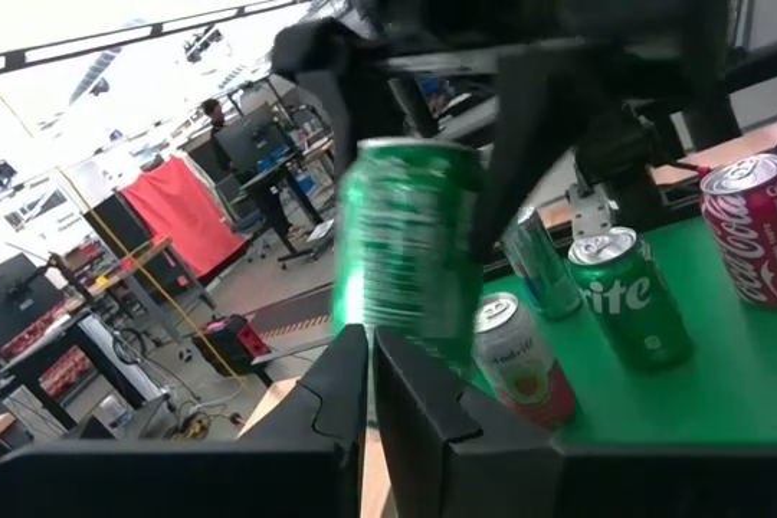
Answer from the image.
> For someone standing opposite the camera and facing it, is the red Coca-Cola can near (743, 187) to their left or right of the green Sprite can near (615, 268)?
Left
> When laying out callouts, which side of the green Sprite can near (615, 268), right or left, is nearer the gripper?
Left
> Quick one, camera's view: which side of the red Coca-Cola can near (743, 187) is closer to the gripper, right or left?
Left
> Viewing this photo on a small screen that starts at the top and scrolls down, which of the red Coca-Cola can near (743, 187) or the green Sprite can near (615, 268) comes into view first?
The red Coca-Cola can
